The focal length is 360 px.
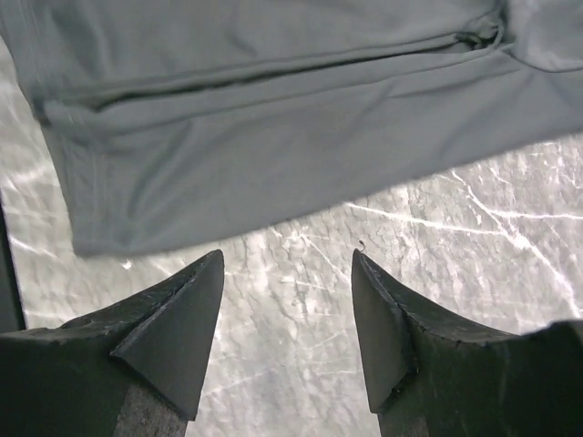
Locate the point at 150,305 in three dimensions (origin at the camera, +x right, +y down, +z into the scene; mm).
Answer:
(-37, 22, 89)

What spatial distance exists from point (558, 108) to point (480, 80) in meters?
0.098

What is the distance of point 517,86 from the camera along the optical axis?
1.166 ft

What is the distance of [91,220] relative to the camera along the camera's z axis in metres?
0.265

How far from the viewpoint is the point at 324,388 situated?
0.991 ft

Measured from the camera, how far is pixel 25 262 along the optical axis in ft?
0.835

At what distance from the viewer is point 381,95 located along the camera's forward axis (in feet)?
1.054

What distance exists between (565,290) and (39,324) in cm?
47.3

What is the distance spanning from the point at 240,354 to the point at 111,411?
0.764ft

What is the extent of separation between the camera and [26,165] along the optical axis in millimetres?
256

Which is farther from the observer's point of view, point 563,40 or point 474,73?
point 563,40

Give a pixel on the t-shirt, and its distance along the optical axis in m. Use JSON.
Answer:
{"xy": [273, 137], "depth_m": 0.298}

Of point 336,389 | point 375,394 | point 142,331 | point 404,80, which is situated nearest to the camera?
point 142,331

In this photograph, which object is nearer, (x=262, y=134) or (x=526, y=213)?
(x=262, y=134)

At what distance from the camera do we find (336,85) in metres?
0.312

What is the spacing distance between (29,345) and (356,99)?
1.013 feet

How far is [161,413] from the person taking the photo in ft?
0.278

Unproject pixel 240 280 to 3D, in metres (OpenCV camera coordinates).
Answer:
(-0.047, 0.052, 0.288)
